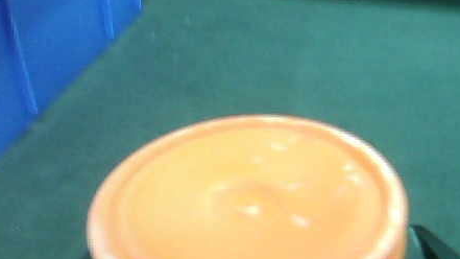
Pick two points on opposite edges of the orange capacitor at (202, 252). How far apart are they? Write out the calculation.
Real size ~ 4.5 cm
Edge pixels: (91, 252), (405, 252)
Apparent size = 405 - 91 = 314 px
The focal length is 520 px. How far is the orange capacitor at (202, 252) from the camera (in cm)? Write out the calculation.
Distance = focal length * real size / apparent size = 520 * 4.5 / 314 = 7.5 cm
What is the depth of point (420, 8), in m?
0.838
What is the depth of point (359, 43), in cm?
73.5
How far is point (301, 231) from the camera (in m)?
0.076
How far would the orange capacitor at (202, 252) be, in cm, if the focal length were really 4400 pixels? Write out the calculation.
Distance = focal length * real size / apparent size = 4400 * 4.5 / 314 = 63.1 cm
